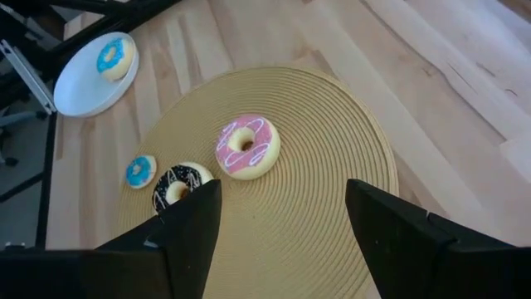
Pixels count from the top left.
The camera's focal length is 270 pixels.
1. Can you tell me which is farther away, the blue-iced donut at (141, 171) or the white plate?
My answer is the white plate.
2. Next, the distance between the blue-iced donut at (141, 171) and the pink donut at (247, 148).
Around 0.160 m.
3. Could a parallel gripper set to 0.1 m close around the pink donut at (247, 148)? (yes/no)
yes
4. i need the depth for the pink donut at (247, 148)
It's about 0.342 m away.
